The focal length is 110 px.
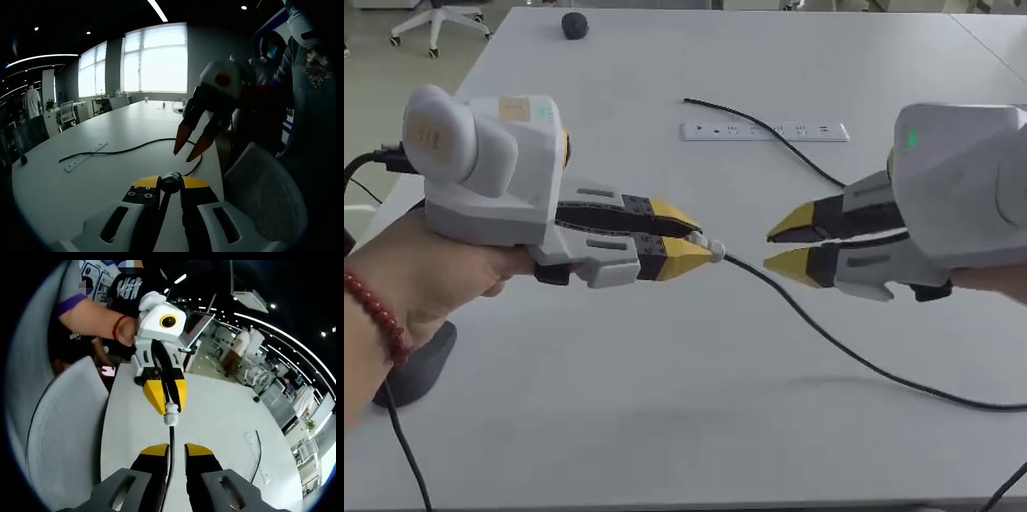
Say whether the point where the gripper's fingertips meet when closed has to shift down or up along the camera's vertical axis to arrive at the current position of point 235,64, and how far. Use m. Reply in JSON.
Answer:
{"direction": "up", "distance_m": 0.156}

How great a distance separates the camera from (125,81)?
108.74 inches

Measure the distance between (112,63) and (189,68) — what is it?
91.09 inches

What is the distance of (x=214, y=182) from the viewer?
0.321m

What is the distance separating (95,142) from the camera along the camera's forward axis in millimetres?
545

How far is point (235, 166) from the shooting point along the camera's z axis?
311 mm

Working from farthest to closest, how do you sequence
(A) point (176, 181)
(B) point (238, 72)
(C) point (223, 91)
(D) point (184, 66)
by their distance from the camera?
(D) point (184, 66), (C) point (223, 91), (B) point (238, 72), (A) point (176, 181)

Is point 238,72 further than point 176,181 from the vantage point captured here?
Yes

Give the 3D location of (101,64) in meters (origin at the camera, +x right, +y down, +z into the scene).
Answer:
(-2.336, -2.130, 2.832)

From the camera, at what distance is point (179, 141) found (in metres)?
0.166

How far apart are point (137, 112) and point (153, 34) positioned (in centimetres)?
237.4

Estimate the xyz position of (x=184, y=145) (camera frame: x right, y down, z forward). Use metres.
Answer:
(0.073, 0.096, 0.555)

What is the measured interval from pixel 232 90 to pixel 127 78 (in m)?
3.129

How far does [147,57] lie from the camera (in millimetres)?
2353

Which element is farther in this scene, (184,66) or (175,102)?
(184,66)

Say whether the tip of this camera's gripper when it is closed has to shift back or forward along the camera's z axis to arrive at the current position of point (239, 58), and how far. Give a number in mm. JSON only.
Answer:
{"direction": "forward", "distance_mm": 23}

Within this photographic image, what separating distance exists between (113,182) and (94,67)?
4.428m

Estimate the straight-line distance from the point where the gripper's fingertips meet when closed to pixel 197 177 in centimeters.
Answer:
27.8

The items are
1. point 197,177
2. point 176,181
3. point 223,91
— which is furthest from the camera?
point 197,177

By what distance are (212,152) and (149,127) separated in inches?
18.24

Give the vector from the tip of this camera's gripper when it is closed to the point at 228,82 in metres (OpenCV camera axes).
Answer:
(0.085, -0.126, 0.027)

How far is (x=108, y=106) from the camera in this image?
105.55 inches

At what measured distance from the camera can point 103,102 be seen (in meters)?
2.689

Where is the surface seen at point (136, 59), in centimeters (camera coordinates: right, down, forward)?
(-89.2, -180.0, 244.9)

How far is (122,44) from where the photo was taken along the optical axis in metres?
2.354

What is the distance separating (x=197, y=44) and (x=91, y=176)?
104.70 inches

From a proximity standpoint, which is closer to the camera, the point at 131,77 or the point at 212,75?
the point at 212,75
